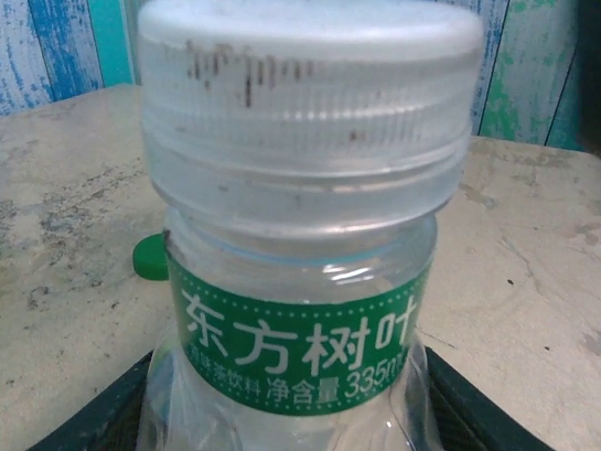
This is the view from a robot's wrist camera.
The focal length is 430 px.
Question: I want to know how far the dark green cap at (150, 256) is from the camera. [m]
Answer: Maybe 0.267 meters.

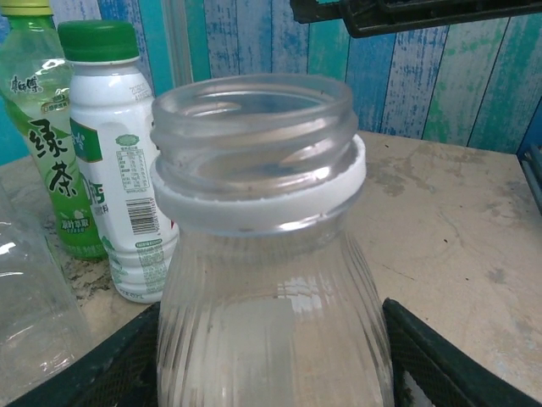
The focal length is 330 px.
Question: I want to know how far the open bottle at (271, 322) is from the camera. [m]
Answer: Maybe 0.064 meters.

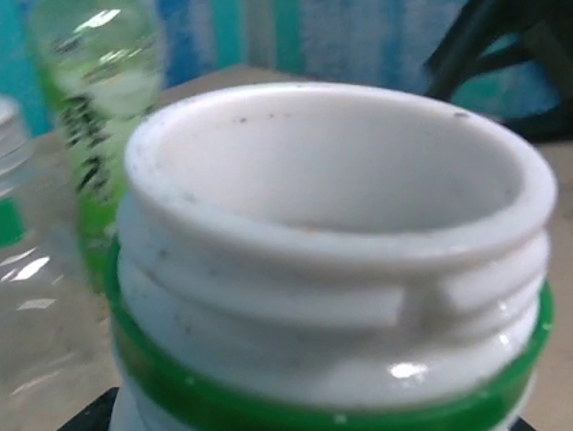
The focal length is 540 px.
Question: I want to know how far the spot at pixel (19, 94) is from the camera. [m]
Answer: Maybe 0.580 meters.

